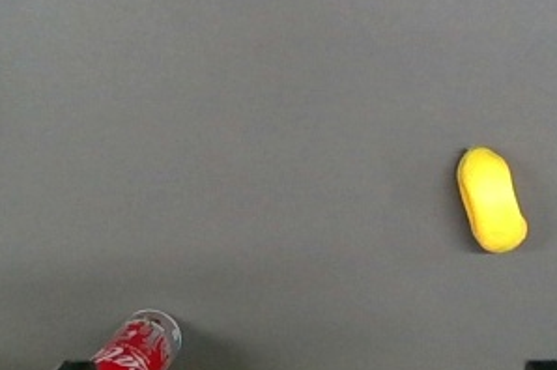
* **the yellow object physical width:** 3.9 cm
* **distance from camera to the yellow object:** 55.3 cm
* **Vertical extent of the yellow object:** 5.4 cm
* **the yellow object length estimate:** 8.5 cm
